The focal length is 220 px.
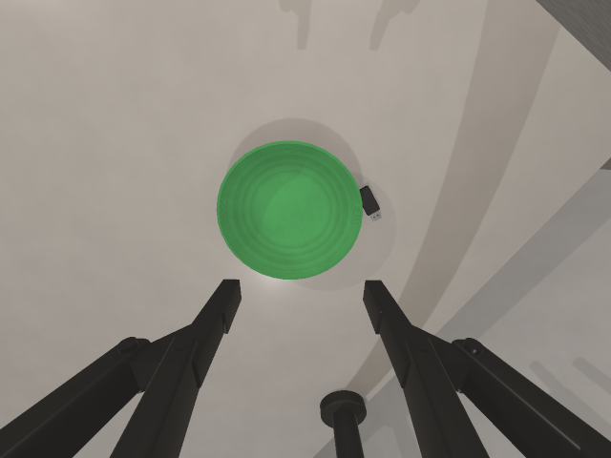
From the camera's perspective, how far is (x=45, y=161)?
264 millimetres

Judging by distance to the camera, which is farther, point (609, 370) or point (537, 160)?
point (609, 370)

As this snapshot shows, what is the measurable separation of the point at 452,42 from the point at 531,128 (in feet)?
0.46

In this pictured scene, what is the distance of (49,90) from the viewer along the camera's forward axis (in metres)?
0.24

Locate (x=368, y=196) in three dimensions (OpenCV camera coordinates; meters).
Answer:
(0.080, -0.042, 0.281)

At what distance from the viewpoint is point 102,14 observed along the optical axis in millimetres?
216

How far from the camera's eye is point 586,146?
272 mm

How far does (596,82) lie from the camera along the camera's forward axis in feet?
0.81

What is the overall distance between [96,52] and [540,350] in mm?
766

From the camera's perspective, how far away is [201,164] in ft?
0.88

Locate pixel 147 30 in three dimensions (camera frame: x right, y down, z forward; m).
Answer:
(-0.157, -0.198, 0.221)

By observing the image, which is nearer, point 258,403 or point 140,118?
point 140,118

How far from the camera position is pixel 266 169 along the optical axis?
0.26 metres

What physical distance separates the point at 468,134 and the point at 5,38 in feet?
1.64

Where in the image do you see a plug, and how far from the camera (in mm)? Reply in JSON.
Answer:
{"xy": [369, 203], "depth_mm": 285}

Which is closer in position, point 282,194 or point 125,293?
point 282,194

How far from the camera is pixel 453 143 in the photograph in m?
0.27

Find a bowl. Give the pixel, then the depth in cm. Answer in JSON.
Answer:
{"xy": [289, 210], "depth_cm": 28.9}

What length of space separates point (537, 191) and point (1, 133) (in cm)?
65.4
